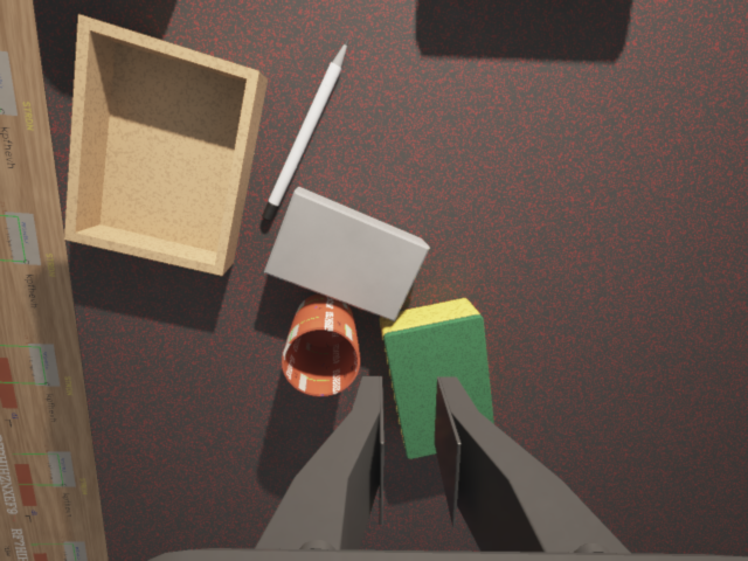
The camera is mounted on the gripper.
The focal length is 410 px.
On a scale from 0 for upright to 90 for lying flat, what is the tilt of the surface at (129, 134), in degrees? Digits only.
90
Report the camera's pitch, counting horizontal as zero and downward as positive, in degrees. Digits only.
71
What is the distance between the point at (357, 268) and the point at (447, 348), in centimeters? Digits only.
9
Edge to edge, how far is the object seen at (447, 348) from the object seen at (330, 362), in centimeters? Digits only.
2
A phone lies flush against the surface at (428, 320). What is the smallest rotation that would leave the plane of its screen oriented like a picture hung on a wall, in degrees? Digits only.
2
